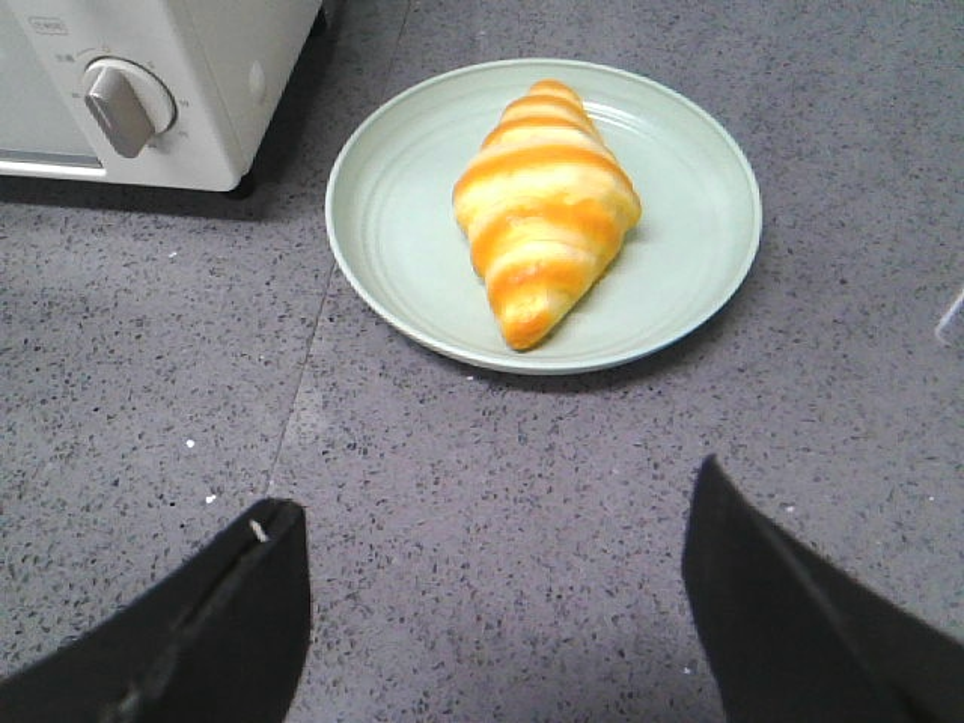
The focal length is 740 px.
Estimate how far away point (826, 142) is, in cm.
39.5
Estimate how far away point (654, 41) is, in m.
0.451
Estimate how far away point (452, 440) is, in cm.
29.9
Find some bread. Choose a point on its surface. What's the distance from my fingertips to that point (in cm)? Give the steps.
Where the fingertips would meet: at (496, 547), depth ≈ 11.7 cm
Bread: at (547, 202), depth ≈ 31.1 cm
Forward = object depth - fingertip depth = 31.1 - 11.7 = 19.4 cm
Right of the fingertips ≈ 2.6 cm
Down from the fingertips ≈ -9.1 cm
Distance = √(forward² + right² + down²) = √(19.4² + 2.6² + (-9.1)²) = 21.6 cm
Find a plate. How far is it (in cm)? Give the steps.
Pixel: (399, 247)
Edge pixels: (326, 216), (761, 216)
Size in the image = 761 - 326 = 435 px
Actual size ≈ 19.2 cm
Distance from the camera = focal length × actual size / size in the image = 740 × 19.2 / 435 = 32.7 cm
